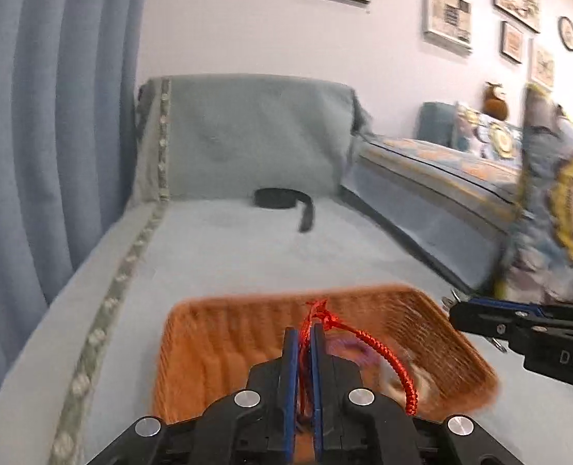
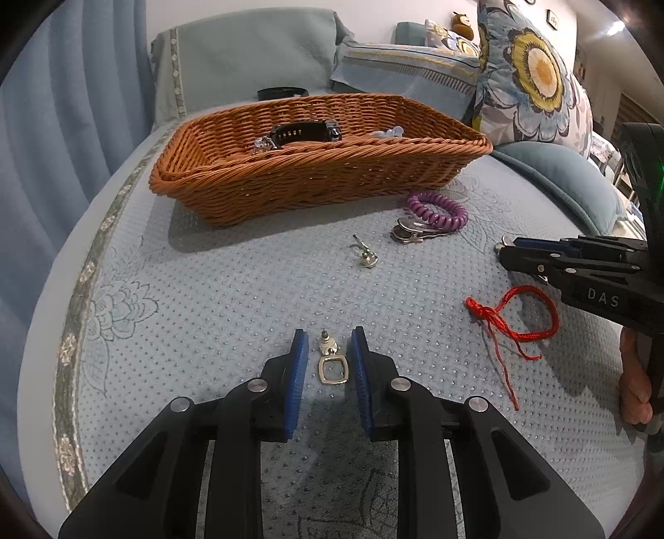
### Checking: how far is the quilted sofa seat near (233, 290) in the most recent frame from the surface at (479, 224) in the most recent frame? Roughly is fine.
206 millimetres

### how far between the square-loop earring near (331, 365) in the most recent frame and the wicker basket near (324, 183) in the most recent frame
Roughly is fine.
126 millimetres

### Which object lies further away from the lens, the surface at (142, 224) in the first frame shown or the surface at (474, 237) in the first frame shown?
the surface at (142, 224) in the first frame shown

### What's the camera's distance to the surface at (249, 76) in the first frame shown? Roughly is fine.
1043 millimetres

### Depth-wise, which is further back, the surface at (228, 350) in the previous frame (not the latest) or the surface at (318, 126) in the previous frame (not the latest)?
the surface at (318, 126) in the previous frame (not the latest)

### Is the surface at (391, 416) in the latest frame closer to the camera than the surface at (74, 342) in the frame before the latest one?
yes

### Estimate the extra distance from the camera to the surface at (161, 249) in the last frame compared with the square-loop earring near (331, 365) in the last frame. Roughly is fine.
55 millimetres

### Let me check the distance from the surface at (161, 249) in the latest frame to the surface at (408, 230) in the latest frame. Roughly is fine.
191 millimetres

